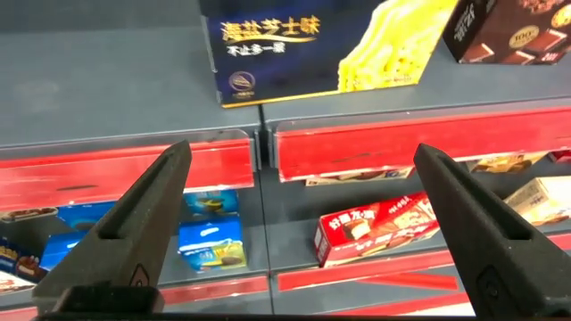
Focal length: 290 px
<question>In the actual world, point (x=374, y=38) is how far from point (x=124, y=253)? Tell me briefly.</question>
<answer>It's about 19.8 centimeters.</answer>
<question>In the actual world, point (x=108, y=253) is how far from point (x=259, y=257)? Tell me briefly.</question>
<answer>It's about 51.8 centimeters.</answer>
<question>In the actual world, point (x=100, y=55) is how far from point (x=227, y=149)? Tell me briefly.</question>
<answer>It's about 15.5 centimeters.</answer>
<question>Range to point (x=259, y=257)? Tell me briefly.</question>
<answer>Maybe 56.1 centimeters.</answer>
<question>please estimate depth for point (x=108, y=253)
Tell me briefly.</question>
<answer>It's 7.0 centimeters away.</answer>
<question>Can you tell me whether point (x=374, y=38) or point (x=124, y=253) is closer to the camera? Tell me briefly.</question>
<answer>Point (x=124, y=253), by the look of it.</answer>
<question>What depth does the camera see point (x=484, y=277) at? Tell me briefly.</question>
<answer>That's 8.3 centimeters.</answer>
